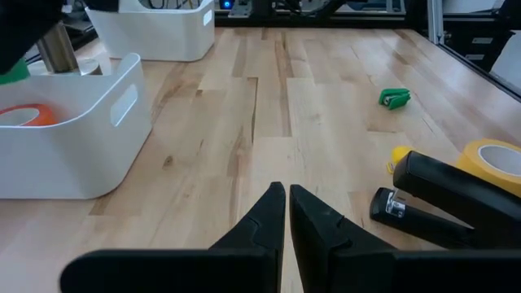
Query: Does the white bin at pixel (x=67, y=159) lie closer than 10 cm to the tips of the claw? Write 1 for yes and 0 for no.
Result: 0
